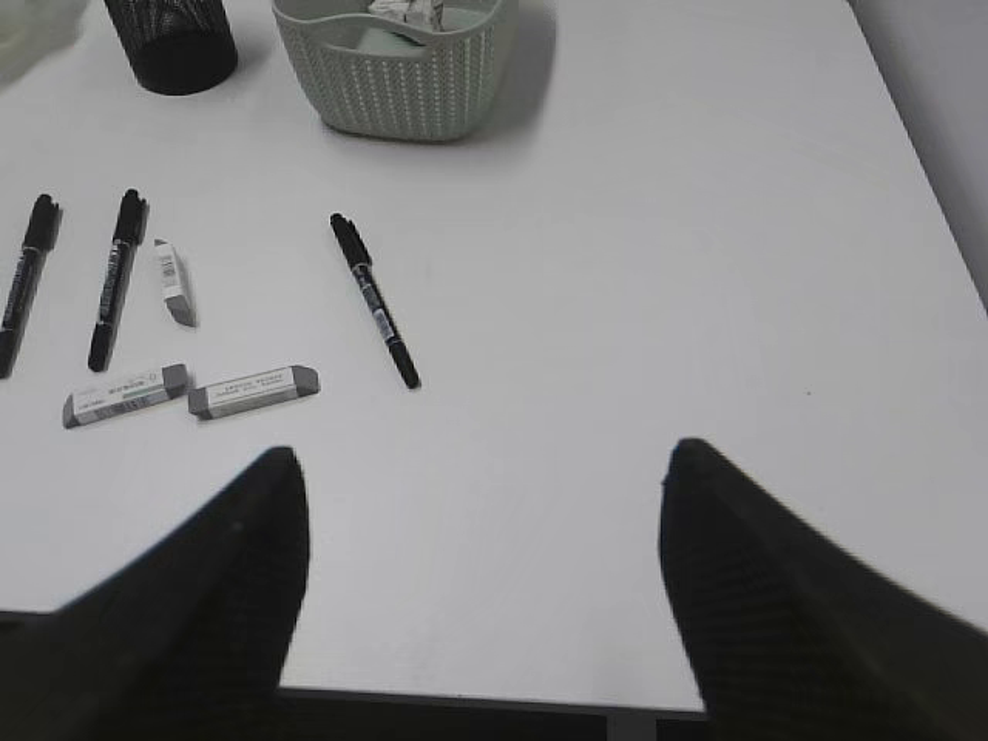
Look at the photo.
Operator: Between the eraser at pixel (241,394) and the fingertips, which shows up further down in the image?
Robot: the fingertips
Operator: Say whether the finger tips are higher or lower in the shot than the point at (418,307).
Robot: lower
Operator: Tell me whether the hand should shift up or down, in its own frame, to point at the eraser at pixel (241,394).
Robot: down
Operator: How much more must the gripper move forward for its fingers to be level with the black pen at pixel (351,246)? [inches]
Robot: about 13.5 in
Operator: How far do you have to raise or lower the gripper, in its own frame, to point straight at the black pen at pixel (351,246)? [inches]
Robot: down: 2.5 in
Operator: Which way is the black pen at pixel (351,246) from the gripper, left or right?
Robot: left
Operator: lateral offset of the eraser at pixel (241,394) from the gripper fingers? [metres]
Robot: left: 0.123 m
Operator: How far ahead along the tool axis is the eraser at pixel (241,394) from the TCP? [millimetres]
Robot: about 249 mm
